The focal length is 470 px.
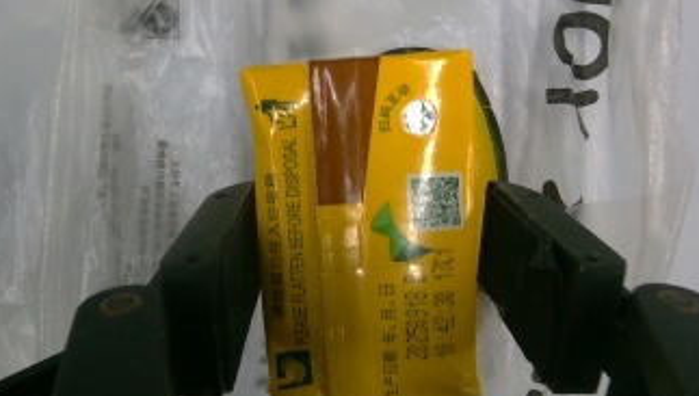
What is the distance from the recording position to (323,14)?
0.586 feet

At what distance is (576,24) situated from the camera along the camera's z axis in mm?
184

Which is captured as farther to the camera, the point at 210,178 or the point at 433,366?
the point at 210,178

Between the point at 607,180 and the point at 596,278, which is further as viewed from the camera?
the point at 607,180

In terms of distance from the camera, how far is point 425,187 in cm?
8.1

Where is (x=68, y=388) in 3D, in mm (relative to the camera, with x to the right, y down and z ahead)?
(-32, 22, 52)

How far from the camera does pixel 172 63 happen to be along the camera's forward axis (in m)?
0.176

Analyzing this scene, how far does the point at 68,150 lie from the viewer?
6.67 inches

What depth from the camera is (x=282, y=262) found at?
0.080 metres

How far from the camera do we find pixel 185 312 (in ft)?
0.228

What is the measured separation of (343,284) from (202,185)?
0.115m

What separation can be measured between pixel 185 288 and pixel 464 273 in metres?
0.046

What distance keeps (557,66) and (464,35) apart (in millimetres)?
38

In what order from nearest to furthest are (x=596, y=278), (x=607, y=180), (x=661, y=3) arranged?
(x=596, y=278), (x=661, y=3), (x=607, y=180)

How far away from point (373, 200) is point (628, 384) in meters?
0.046

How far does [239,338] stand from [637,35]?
133 millimetres

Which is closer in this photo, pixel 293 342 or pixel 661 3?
pixel 293 342

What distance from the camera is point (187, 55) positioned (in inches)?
6.96

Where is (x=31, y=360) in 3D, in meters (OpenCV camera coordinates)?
(-0.116, 0.059, 0.168)

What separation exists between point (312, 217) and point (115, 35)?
0.445 feet

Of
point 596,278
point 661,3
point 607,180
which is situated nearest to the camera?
point 596,278

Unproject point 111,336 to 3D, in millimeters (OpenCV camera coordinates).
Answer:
(-31, 18, 61)

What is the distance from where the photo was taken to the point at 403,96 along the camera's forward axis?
80 mm
